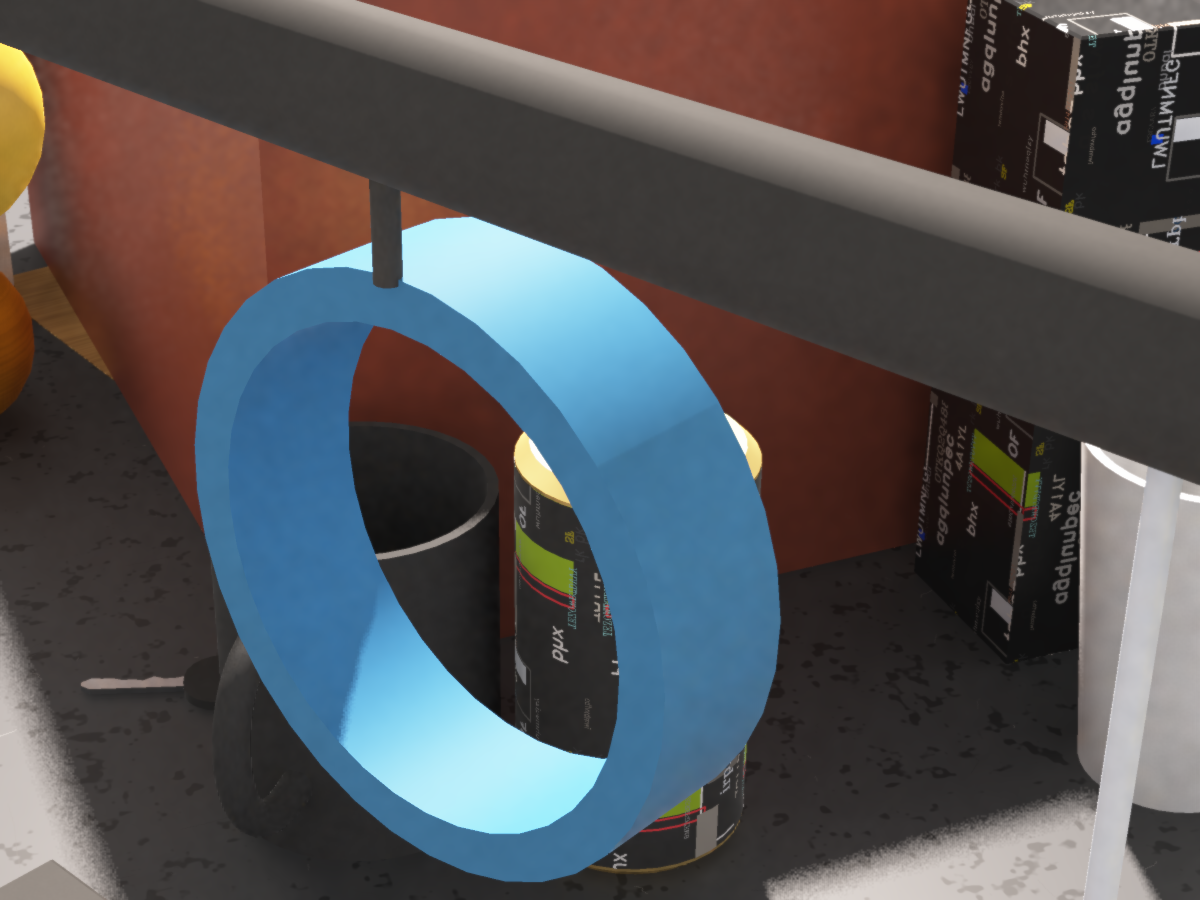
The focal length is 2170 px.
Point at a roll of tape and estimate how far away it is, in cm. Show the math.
Pixel: (619, 480)
Edges: (346, 253), (636, 833)
Size in pixels = sqrt((636 - 346)^2 + (833 - 253)^2) = 648 px
Real size: about 8.6 cm
Depth = focal length * real size / size in pixels = 2170 * 8.6 / 648 = 28.8 cm
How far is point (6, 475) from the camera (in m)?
0.81
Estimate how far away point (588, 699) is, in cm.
57.9
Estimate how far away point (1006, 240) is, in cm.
20.5
